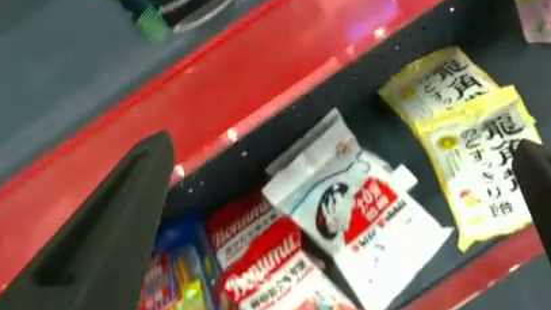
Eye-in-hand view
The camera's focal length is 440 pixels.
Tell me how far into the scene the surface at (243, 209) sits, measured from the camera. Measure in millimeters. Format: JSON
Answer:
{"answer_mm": 661}
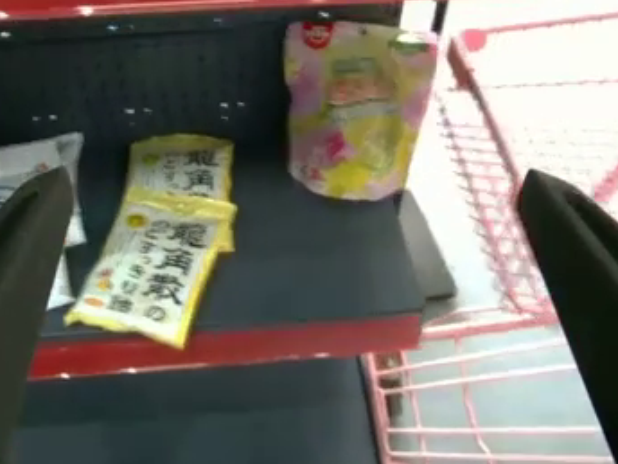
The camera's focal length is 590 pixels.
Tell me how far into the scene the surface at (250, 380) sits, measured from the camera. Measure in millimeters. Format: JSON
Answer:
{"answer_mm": 999}
